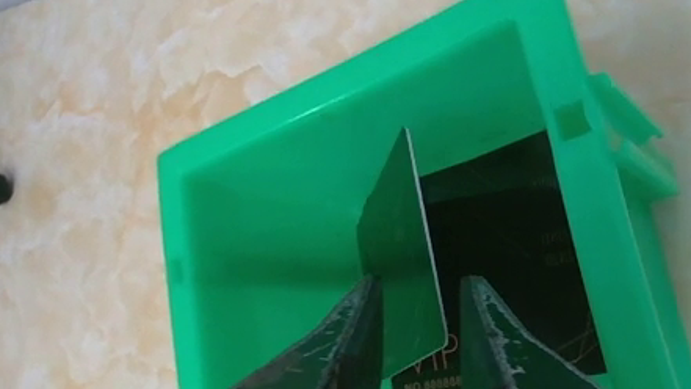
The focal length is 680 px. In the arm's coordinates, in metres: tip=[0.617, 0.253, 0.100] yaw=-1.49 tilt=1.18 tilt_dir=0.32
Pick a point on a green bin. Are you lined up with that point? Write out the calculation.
Green bin: at (478, 80)
Where the gripper would land, going straight down: (540, 311)
Error right in the picture ~ 0.012 m, ignoring height (the point only appears left of the landing spot because of the viewpoint)
Error up in the picture ~ 0.049 m
Picture right, in the arm's axes = (cos(yaw), sin(yaw)) = (cos(-1.49), sin(-1.49)) = (0.081, -0.997)
Picture up, in the arm's axes = (-sin(yaw), cos(yaw)) = (0.997, 0.081)
Move = error right * picture right + error up * picture up = 0.012 * (0.081, -0.997) + 0.049 * (0.997, 0.081) = (0.050, -0.008) m
Target = tip + move = (0.617, 0.253) + (0.050, -0.008) = (0.667, 0.245) m
Distance to move = sqrt(0.050**2 + (-0.008)**2) = 0.051 m
Lined up (within 0.02 m)? 0.051 >= 0.02, so no
